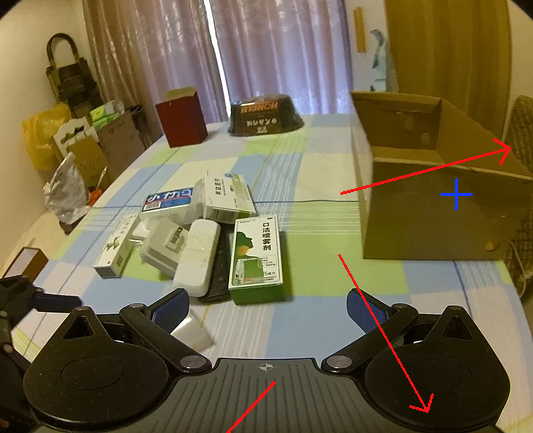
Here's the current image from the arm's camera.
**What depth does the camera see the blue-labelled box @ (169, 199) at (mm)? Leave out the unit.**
336

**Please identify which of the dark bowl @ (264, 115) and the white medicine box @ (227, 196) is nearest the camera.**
white medicine box

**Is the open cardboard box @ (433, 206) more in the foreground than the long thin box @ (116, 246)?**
Yes

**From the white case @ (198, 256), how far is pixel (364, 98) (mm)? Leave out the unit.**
430

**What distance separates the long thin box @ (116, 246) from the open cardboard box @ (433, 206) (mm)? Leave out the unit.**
415

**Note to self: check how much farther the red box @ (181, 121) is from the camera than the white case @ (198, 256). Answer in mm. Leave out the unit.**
326

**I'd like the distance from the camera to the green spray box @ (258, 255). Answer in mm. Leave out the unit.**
272

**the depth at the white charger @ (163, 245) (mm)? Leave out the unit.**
286

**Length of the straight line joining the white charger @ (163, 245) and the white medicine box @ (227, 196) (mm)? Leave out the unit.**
118

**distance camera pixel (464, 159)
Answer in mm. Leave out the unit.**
318

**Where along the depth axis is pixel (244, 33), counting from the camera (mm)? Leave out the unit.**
1163

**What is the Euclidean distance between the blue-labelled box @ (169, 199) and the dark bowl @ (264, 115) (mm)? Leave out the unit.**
387

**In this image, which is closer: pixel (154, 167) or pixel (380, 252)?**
pixel (380, 252)

